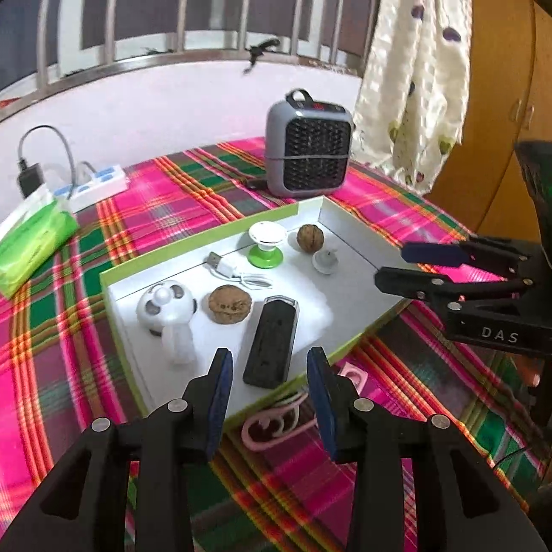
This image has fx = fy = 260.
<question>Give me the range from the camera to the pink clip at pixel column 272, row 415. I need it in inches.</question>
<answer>Somewhere near 5.6 inches.</answer>
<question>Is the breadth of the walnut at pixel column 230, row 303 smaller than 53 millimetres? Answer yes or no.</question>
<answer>yes</answer>
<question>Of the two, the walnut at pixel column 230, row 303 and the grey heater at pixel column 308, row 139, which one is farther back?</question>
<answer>I think the grey heater.</answer>
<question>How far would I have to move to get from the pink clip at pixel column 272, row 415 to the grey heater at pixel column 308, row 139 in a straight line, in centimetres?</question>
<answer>Close to 29.0 centimetres.</answer>
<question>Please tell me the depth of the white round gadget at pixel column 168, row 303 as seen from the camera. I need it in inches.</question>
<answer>About 7.2 inches from the camera.</answer>
